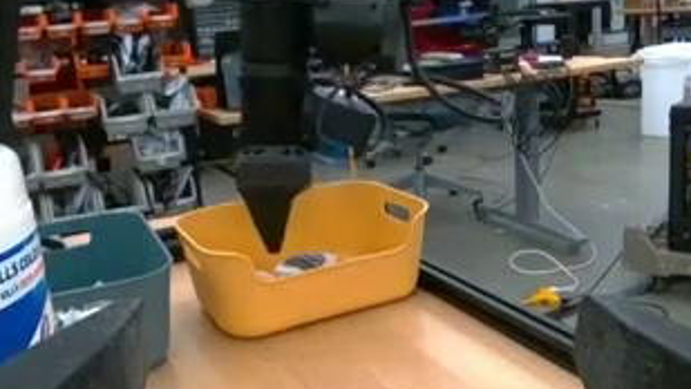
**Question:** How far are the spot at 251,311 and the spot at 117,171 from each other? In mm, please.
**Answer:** Approximately 1838 mm.

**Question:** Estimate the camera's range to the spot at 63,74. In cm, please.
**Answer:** Approximately 219.5 cm.

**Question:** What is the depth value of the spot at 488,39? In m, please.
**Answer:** Approximately 3.308 m.

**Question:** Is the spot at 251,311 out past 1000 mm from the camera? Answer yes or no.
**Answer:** No.

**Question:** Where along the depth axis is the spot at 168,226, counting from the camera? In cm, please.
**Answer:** Approximately 74.8 cm.

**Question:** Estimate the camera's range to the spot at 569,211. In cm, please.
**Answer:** Approximately 341.5 cm.

